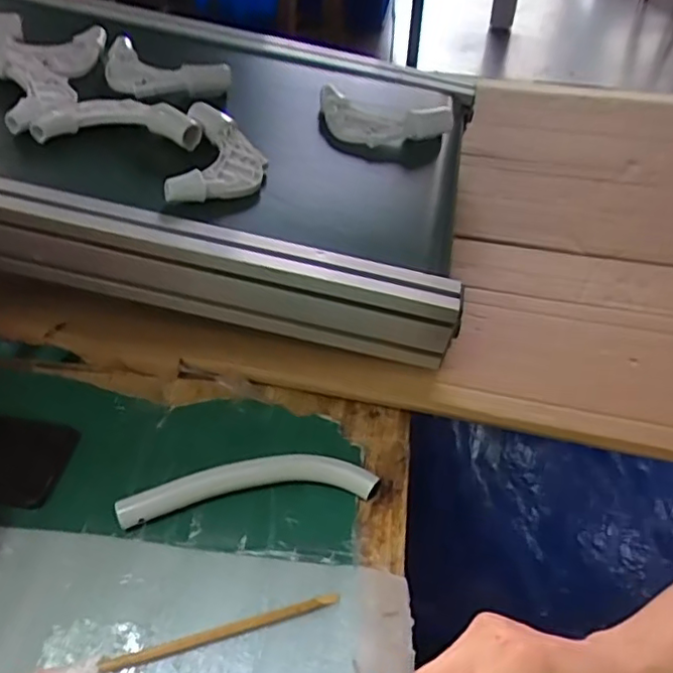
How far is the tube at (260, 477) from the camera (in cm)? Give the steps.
Edge pixels: (113, 505), (373, 473)
Physical size ≈ 21.4 cm
Apparent size = sqrt((373 - 113)^2 + (505 - 473)^2) = 262 px
Focal length ≈ 620 px
Distance from the camera = focal length * physical size / apparent size = 620 * 21.4 / 262 = 50.6 cm
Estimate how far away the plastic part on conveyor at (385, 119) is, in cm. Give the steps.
Edge pixels: (320, 112), (452, 128)
Physical size ≈ 16.8 cm
Apparent size = sqrt((452 - 320)^2 + (128 - 112)^2) = 133 px
Distance from the camera = focal length * physical size / apparent size = 620 * 16.8 / 133 = 78.3 cm
